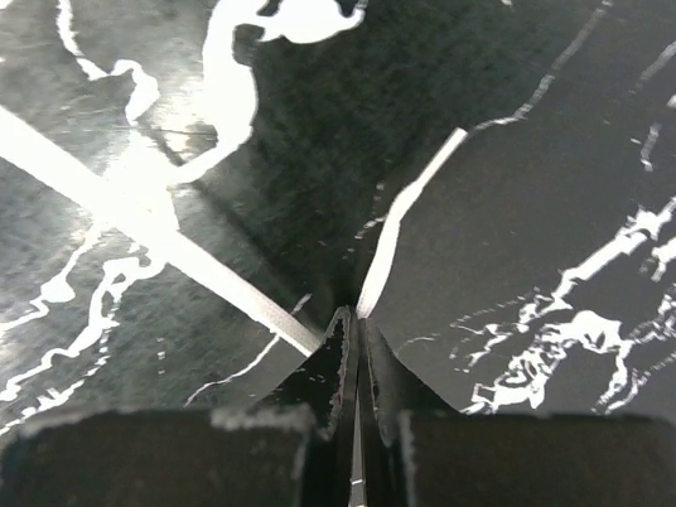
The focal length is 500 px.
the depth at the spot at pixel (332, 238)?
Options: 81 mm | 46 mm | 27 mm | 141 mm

141 mm

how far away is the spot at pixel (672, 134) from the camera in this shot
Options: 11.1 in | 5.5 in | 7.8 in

5.5 in

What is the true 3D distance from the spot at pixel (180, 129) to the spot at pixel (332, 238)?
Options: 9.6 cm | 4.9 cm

4.9 cm

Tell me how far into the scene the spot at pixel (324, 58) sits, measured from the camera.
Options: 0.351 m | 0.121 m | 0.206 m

0.121 m

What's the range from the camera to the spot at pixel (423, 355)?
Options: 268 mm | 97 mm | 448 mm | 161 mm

161 mm

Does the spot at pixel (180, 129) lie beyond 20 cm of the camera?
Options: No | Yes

No

